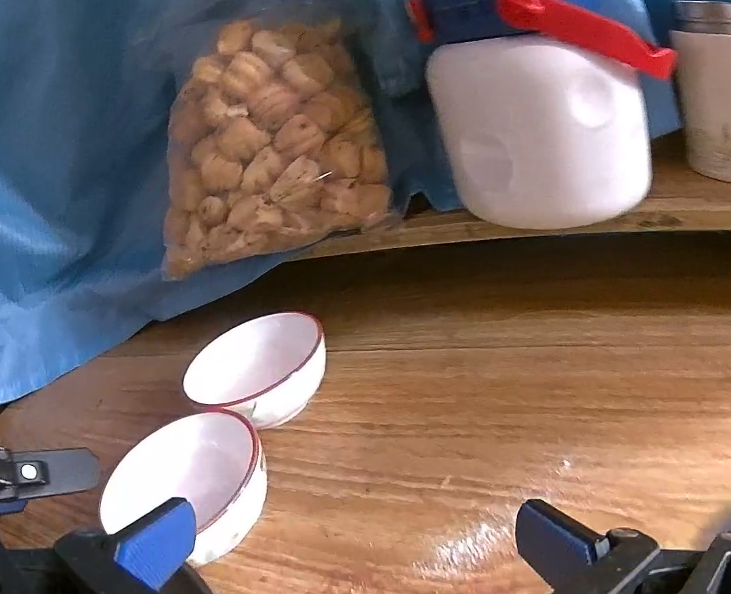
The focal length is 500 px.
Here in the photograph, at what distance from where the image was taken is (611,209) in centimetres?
22.2

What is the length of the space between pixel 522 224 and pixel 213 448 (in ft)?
0.620

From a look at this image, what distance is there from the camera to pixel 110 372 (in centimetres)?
40.6

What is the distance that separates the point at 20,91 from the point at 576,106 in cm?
41.4

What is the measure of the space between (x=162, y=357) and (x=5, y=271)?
0.699 feet

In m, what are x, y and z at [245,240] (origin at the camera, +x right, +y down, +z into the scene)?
(-0.072, -0.035, 0.297)

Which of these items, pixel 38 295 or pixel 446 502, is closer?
pixel 446 502

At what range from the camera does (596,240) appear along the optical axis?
13.86 inches

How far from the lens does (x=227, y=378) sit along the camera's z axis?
0.295 metres

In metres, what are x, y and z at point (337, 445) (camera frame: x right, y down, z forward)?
(-0.014, 0.074, 0.245)

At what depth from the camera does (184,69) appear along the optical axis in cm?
30.3

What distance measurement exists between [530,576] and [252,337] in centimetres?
21.8

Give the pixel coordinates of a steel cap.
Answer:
(719,18)

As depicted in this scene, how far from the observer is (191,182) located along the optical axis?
29.8 centimetres

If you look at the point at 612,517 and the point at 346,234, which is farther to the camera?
the point at 346,234

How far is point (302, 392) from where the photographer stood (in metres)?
0.259

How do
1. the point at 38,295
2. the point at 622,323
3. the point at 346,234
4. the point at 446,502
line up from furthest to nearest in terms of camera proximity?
the point at 38,295, the point at 346,234, the point at 622,323, the point at 446,502

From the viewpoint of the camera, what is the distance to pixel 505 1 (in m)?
0.178
